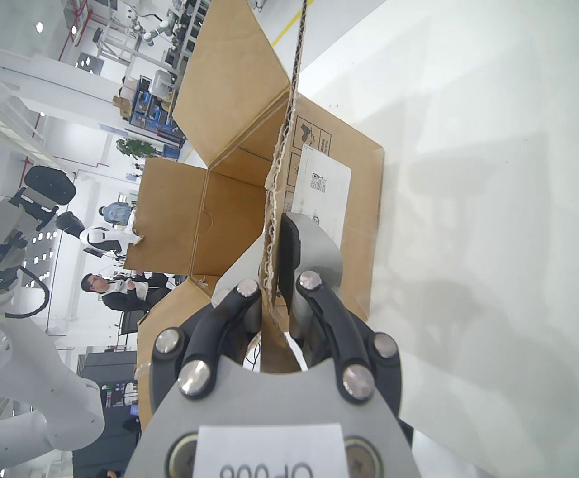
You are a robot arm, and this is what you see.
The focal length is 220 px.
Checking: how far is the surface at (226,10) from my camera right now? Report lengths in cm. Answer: The surface at (226,10) sits about 15.9 cm away.
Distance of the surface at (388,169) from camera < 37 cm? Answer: yes
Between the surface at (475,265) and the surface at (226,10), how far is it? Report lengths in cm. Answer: They're about 30.3 cm apart.
